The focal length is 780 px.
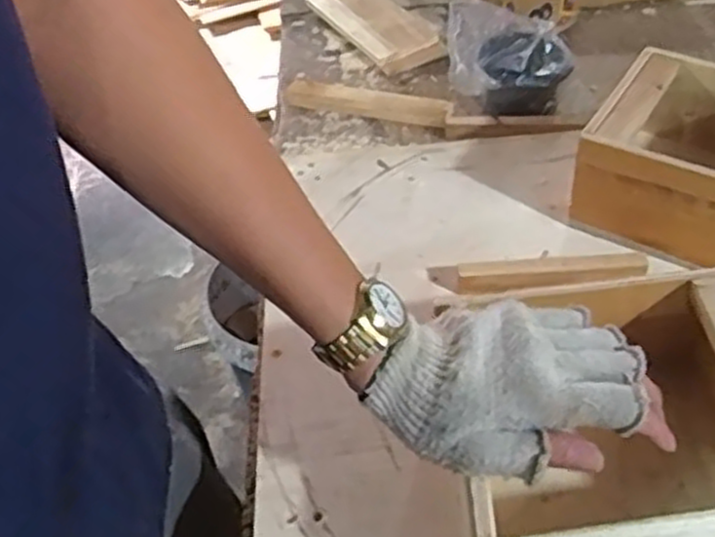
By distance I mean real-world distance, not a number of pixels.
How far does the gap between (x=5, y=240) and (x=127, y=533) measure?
22.8 centimetres

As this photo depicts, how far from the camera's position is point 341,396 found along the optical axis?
586 mm

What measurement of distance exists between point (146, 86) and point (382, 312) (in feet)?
0.554

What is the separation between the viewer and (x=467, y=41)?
82.9 cm

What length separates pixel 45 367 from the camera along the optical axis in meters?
0.332

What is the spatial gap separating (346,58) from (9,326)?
2.390ft

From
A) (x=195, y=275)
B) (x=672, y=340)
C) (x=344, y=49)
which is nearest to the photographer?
(x=672, y=340)

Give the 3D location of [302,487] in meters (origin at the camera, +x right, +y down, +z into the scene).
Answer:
(-0.036, 0.149, 0.540)

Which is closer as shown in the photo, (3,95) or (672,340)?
(3,95)

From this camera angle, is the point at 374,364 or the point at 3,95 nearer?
the point at 3,95

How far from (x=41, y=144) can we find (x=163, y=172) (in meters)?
0.088

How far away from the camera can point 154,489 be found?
0.503 metres

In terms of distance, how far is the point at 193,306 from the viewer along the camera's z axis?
5.542 ft

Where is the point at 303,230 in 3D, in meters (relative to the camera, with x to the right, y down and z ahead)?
(-0.029, -0.021, 0.422)

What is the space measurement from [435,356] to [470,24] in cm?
53.6

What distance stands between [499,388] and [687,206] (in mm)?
287

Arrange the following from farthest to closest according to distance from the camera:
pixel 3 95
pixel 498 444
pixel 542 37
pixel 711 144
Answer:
pixel 542 37
pixel 711 144
pixel 498 444
pixel 3 95

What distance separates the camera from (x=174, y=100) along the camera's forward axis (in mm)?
377

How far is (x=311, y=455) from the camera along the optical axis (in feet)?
1.825

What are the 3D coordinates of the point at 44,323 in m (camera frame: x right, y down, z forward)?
(-0.126, 0.022, 0.327)

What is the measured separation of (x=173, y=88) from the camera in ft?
1.233

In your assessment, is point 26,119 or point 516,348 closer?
point 26,119

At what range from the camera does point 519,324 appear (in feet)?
1.433
